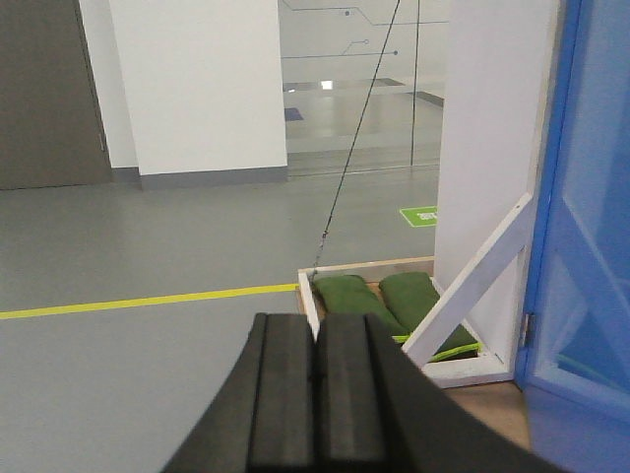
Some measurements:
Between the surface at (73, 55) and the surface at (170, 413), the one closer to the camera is the surface at (170, 413).
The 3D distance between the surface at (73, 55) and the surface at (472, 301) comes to 293 cm.
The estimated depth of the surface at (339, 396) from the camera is 9 cm.
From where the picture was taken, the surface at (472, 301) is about 128 cm away.
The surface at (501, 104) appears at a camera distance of 129 cm.
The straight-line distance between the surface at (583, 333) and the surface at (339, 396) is 116 cm.
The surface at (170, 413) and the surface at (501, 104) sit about 123 cm from each other.
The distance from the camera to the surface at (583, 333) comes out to 107 cm.
